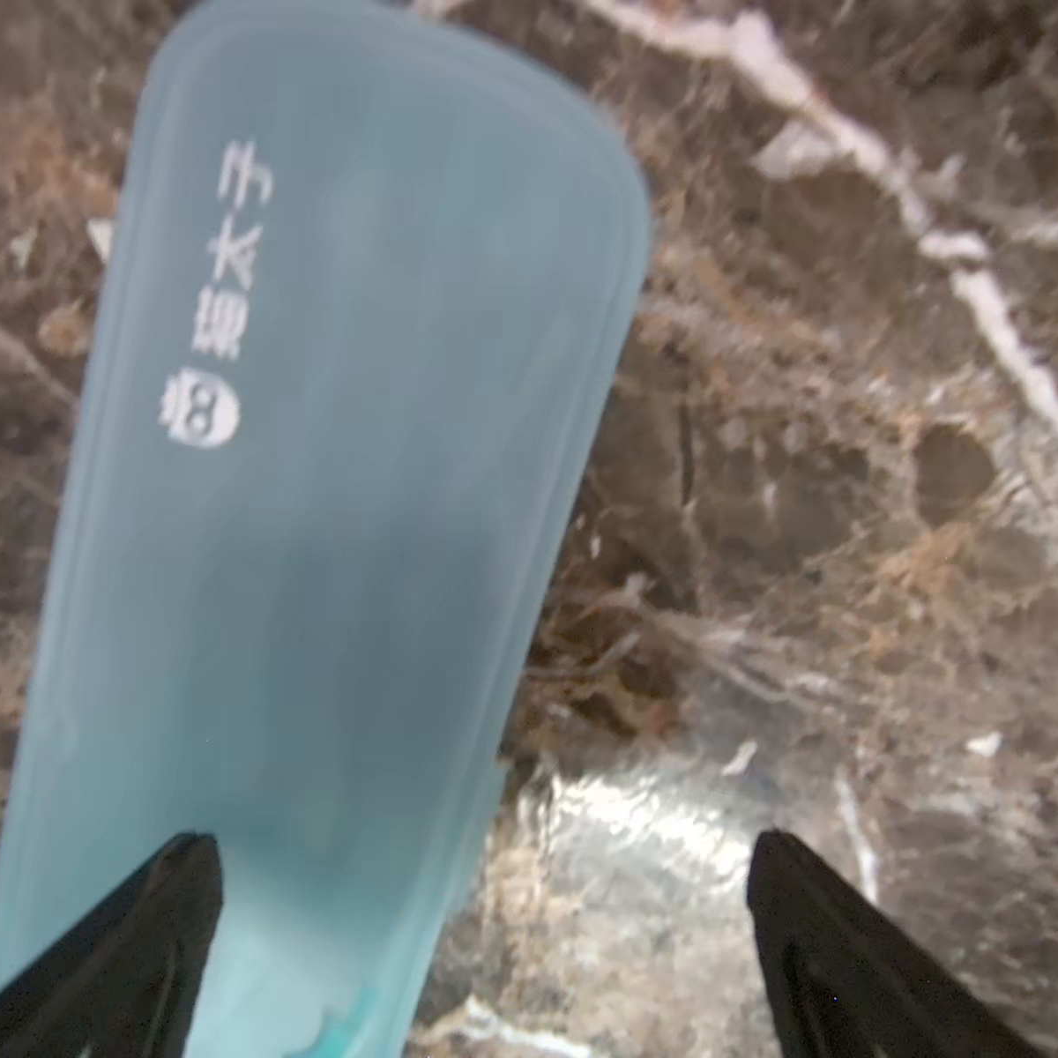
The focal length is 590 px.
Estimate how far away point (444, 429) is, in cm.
10.2
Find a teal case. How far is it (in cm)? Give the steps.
Location: (382, 233)
Edge pixels: (67, 487), (547, 582)
Apparent size = √((547 - 67)² + (582 - 487)²) = 489 px
True size ≈ 8.6 cm
Depth = focal length · true size / apparent size = 590 · 8.6 / 489 = 10.4 cm
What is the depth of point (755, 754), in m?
0.115
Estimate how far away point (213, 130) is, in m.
0.092
